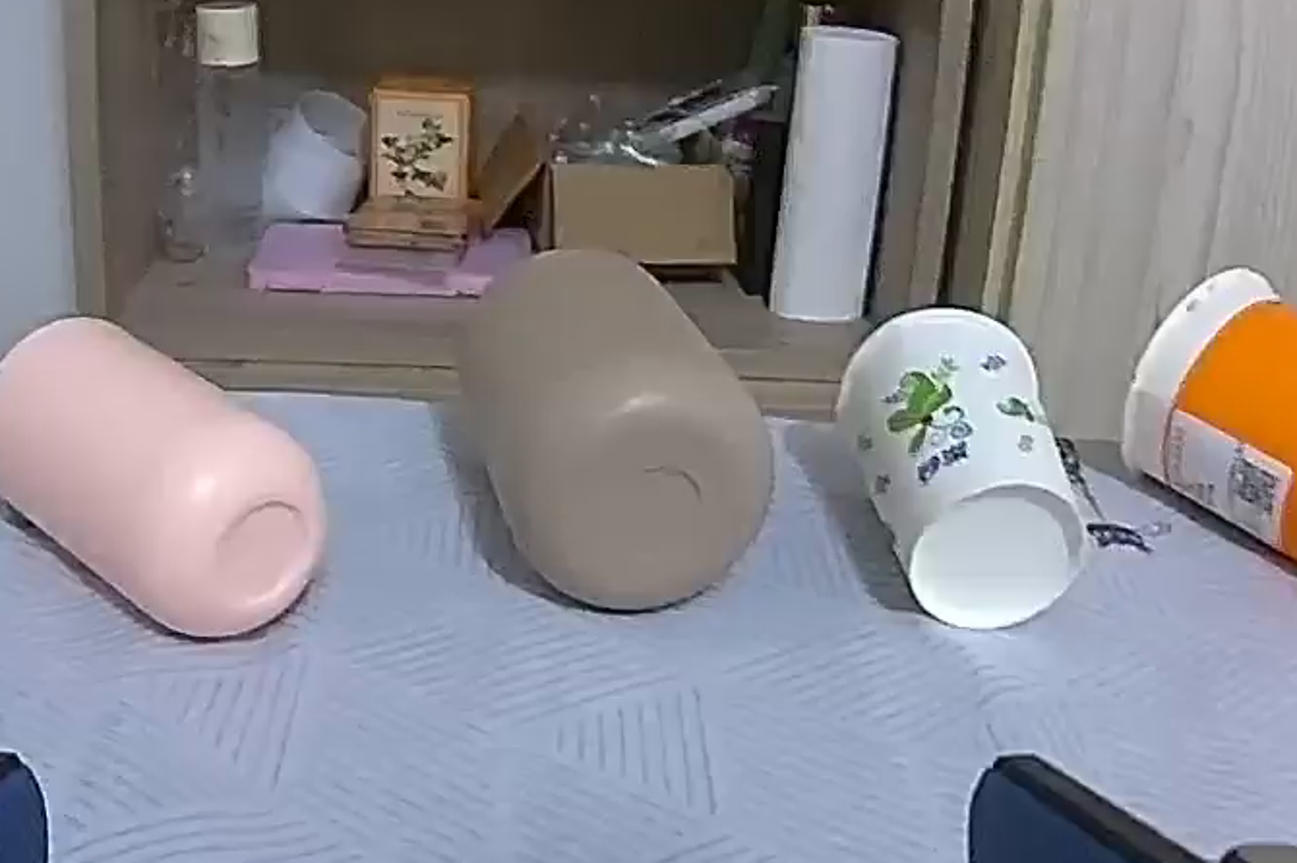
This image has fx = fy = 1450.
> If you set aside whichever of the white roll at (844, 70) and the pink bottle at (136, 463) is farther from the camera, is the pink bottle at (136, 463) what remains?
yes
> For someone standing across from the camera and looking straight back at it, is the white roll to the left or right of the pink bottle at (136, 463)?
left
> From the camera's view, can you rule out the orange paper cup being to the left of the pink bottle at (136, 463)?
yes
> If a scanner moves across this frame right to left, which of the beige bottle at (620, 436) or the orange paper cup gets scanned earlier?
the orange paper cup
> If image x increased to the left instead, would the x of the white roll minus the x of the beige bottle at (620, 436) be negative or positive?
negative
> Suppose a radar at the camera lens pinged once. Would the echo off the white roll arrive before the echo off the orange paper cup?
no
